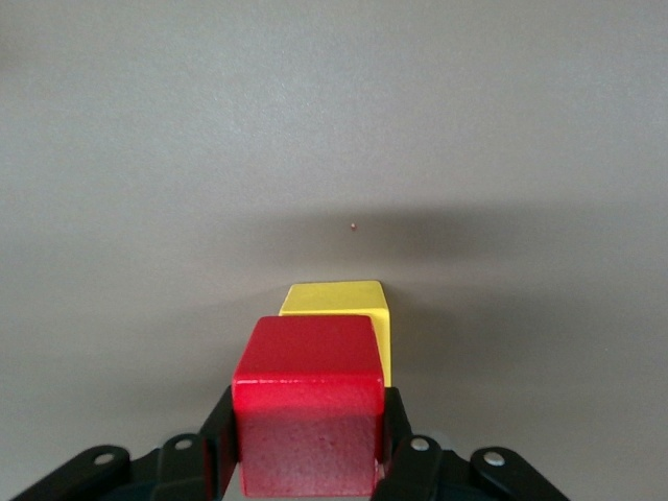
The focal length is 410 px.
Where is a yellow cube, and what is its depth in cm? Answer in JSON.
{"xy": [338, 303], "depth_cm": 19.2}
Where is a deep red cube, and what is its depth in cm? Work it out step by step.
Pixel: (307, 376)
Endpoints: (233, 407), (384, 404)
Size in the image = sqrt((384 - 233)^2 + (407 - 404)^2) = 151 px
Real size: about 5.0 cm
Distance from the camera = focal length * real size / size in the image = 410 * 5.0 / 151 = 13.6 cm
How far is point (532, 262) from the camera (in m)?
0.218
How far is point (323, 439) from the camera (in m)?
0.134
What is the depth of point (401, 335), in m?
0.229
